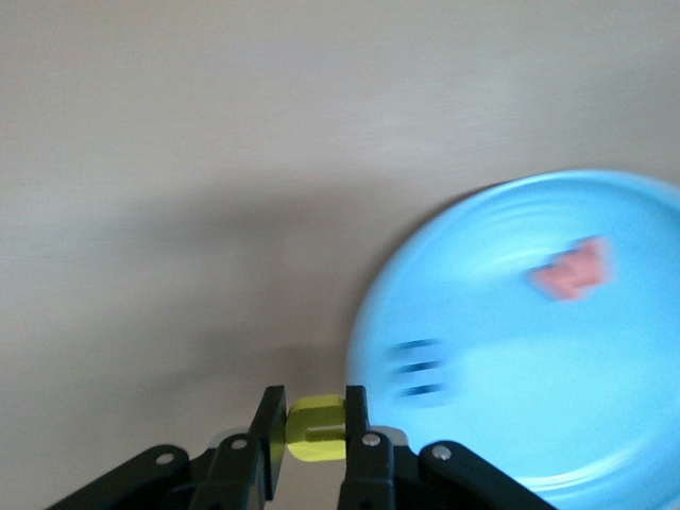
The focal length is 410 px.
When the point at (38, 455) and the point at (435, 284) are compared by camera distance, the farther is the point at (38, 455).
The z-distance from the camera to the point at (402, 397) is 222 millimeters.
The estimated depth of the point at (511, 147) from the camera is 204 millimeters.
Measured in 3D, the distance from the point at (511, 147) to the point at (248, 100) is 133 millimeters.
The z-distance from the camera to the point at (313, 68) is 200 millimeters.
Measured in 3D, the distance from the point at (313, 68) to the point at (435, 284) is 123 millimeters.
